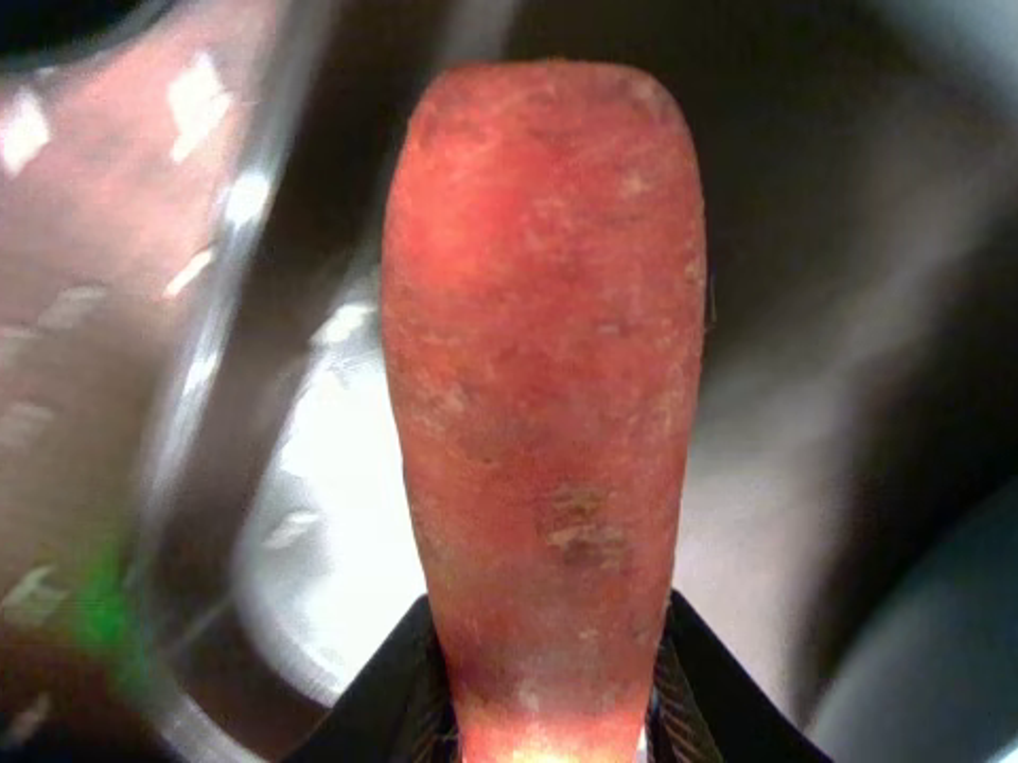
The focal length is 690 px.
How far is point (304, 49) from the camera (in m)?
0.081
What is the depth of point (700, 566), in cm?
12.5
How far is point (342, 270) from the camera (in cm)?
9.6
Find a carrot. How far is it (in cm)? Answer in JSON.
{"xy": [543, 257], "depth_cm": 5.6}
